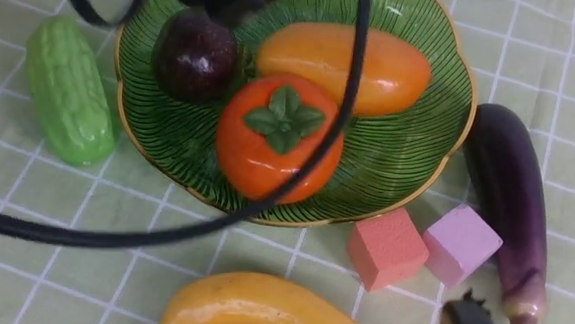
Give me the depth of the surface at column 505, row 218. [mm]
Around 478 millimeters.
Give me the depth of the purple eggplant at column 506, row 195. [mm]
Around 483 millimeters.
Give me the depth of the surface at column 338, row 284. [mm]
Around 474 millimeters.
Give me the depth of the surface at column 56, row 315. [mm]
Around 445 millimeters.
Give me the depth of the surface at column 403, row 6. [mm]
Around 566 millimeters.
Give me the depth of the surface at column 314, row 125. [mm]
Around 460 millimeters.
